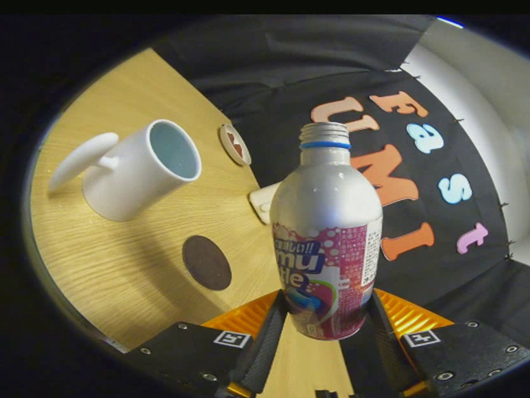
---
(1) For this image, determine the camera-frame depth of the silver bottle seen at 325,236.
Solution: 0.092 m.
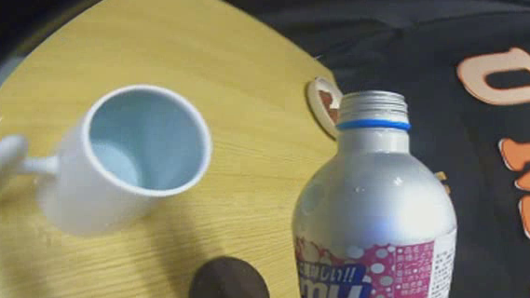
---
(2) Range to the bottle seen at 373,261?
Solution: 0.085 m.
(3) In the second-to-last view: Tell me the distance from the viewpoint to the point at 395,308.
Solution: 0.086 m.
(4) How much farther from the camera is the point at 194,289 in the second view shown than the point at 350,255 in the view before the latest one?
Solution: 0.145 m.
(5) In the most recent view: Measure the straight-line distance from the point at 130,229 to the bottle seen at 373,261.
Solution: 0.207 m.
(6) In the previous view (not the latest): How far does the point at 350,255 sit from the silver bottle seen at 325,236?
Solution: 0.019 m.
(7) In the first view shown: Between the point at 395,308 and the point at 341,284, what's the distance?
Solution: 0.041 m.
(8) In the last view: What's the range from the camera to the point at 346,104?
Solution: 0.116 m.
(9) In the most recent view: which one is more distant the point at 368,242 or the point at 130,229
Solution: The point at 130,229.
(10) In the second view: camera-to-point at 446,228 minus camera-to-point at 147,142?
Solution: -0.145 m.
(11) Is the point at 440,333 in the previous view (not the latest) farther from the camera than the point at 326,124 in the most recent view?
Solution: No.
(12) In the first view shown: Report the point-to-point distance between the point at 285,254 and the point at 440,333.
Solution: 0.094 m.
